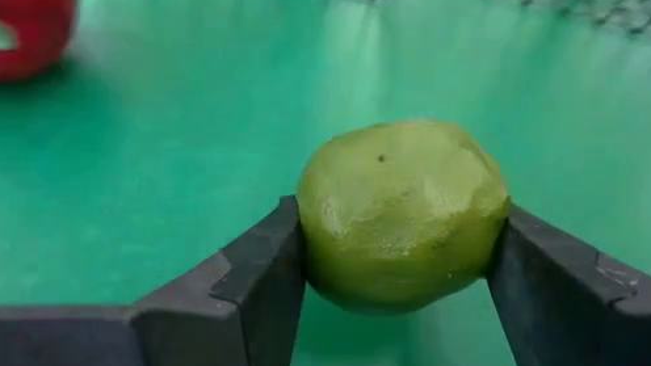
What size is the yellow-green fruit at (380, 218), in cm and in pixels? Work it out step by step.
Physical size ≈ 4.3 cm
Endpoints: (304, 229), (508, 201)
Size in pixels = √((508 - 304)² + (229 - 201)²) = 206 px
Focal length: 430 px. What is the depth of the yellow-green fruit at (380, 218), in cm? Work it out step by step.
Depth = focal length · physical size / size in pixels = 430 · 4.3 / 206 = 9.0 cm
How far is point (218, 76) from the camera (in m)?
0.180
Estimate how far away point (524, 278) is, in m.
0.081
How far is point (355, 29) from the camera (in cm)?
22.2
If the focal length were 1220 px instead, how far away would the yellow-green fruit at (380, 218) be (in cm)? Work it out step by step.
Depth = focal length · physical size / size in pixels = 1220 · 4.3 / 206 = 25.5 cm
